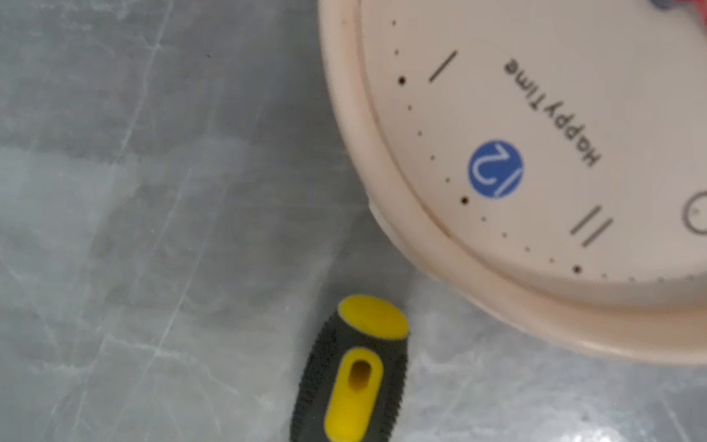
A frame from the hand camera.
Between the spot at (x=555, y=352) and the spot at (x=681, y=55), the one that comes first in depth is the spot at (x=681, y=55).
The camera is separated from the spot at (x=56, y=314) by 0.128 m.
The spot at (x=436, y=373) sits 0.120 m from the camera.
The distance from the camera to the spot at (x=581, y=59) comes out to 0.083 m.
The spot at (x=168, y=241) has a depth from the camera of 0.123 m.
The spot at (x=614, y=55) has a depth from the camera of 0.083 m.
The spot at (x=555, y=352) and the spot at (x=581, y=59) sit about 0.071 m from each other.
